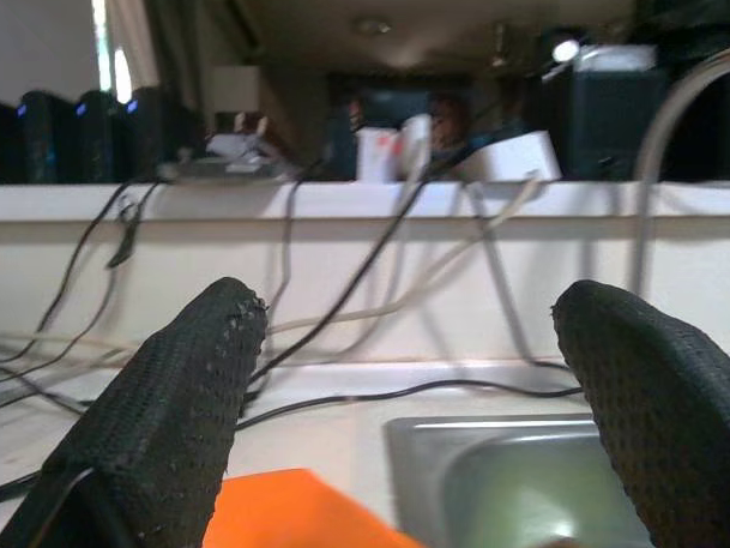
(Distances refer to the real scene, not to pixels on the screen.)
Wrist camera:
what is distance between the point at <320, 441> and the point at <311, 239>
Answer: 8.4 in
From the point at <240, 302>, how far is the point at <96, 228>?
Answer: 19.8 in
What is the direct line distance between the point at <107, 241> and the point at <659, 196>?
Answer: 23.6 in
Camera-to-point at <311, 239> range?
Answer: 21.0 in
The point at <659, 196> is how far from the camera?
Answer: 19.8 in
